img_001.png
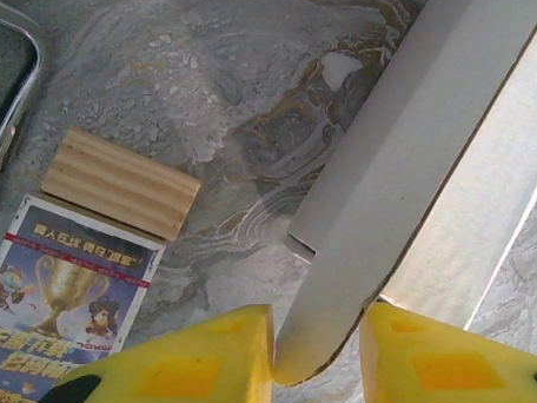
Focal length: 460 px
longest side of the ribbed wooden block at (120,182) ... 5.9 centimetres.
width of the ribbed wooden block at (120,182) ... 2.9 centimetres.
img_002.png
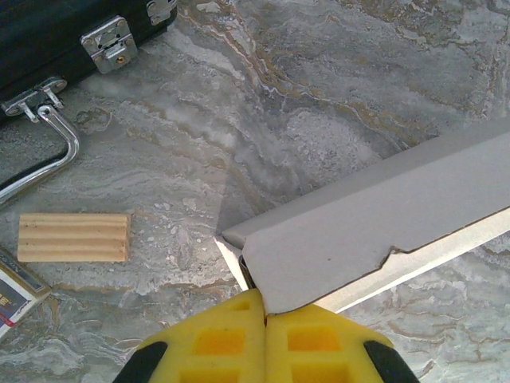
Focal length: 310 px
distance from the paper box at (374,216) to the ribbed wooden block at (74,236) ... 17.5 centimetres.
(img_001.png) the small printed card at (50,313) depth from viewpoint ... 18.7 centimetres.
